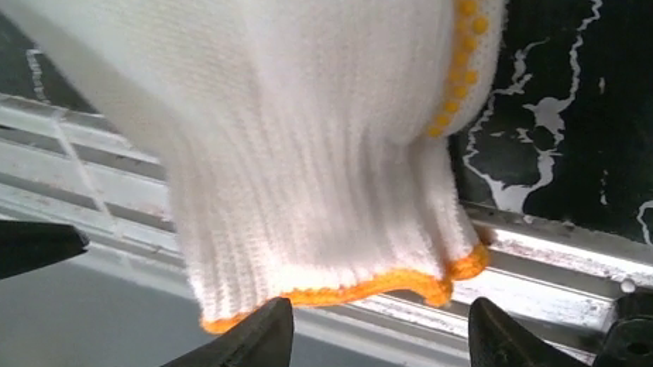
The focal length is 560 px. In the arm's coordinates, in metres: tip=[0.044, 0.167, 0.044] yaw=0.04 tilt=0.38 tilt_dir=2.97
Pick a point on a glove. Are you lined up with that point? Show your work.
Glove: at (294, 45)
Spot straight below the gripper: (394, 282)
Gap right in the picture ≈ -0.023 m
Gap up in the picture ≈ 0.066 m
Picture right, in the arm's axes = (cos(yaw), sin(yaw)) = (cos(0.04), sin(0.04)) = (0.999, 0.040)
Picture up, in the arm's axes = (-sin(yaw), cos(yaw)) = (-0.040, 0.999)
Move = gap right × picture right + gap up × picture up = -0.023 × (0.999, 0.040) + 0.066 × (-0.040, 0.999) = (-0.026, 0.065) m
New position = tip + move = (0.044, 0.167) + (-0.026, 0.065) = (0.018, 0.232) m
Distance to move = √((-0.026)² + 0.065²) = 0.070 m
Lined up (within 0.02 m)? 0.070 ≥ 0.02, so no
